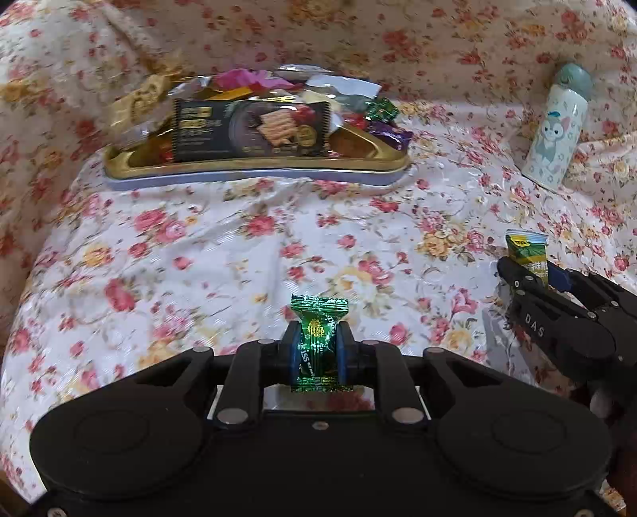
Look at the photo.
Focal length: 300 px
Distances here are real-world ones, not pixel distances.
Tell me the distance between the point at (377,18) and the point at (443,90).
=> 15.4 centimetres.
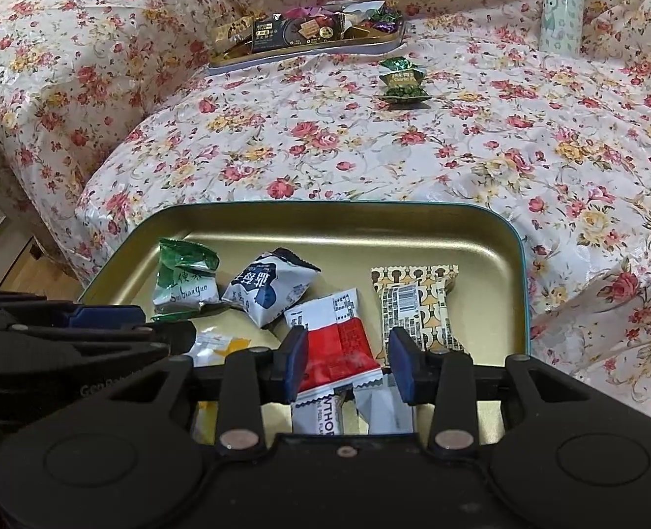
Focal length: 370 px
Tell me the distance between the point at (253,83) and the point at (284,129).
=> 14.1 centimetres.
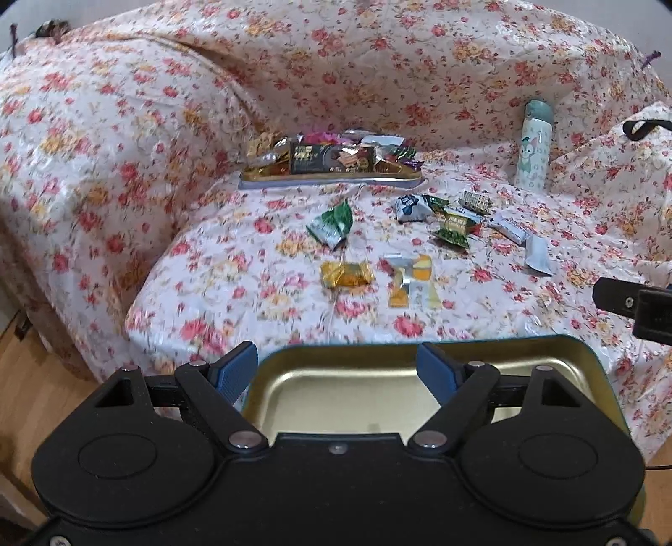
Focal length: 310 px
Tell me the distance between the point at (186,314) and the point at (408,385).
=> 22.5 centimetres.
